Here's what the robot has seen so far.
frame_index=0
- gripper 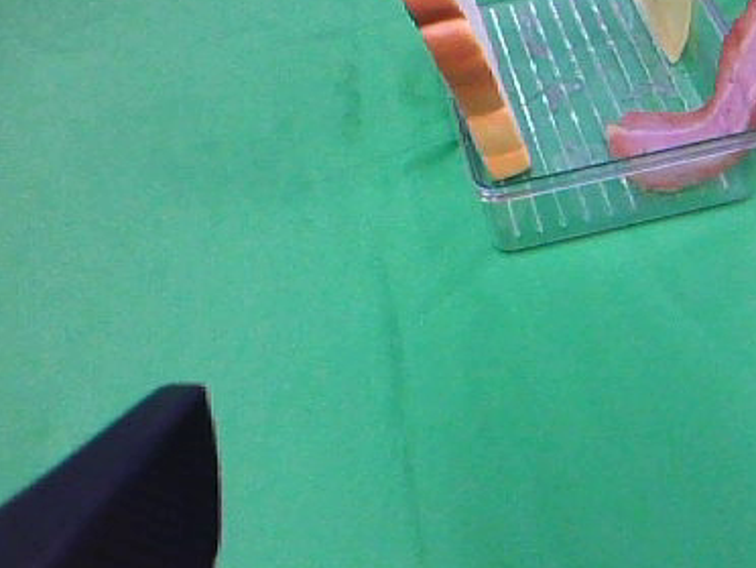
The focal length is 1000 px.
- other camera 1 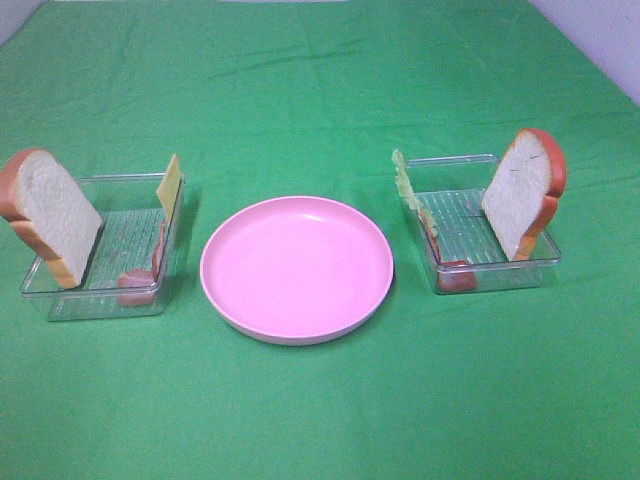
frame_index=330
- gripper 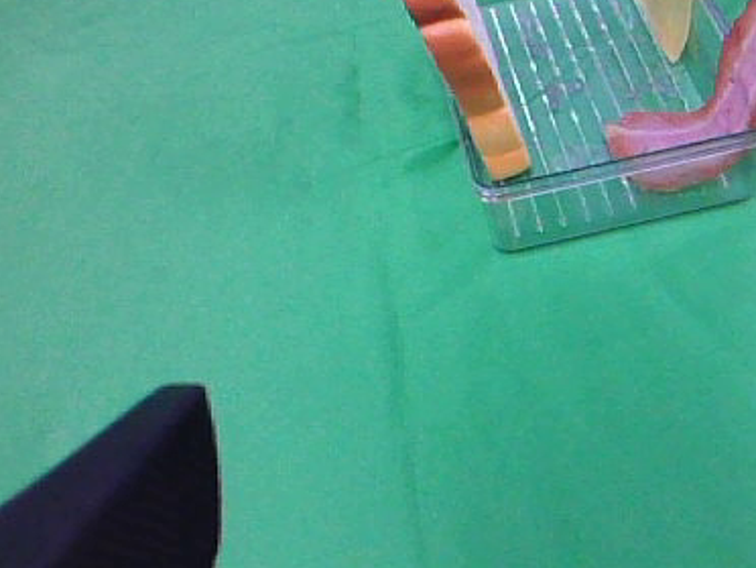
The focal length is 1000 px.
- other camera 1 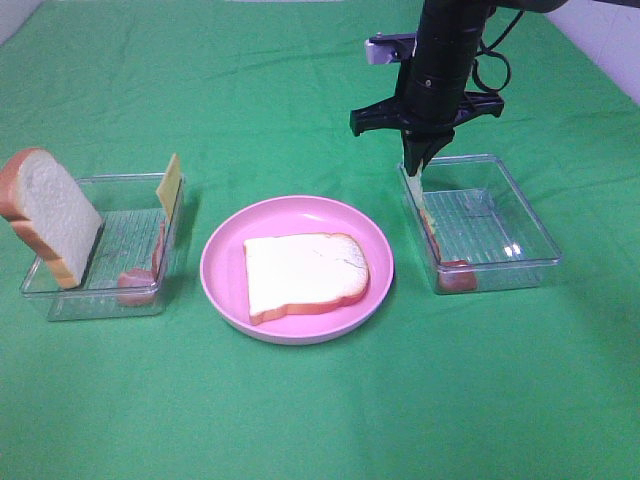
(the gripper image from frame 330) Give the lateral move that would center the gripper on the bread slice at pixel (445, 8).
left by 0.7 inches
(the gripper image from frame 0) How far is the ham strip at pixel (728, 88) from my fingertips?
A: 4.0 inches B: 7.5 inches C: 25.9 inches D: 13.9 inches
D
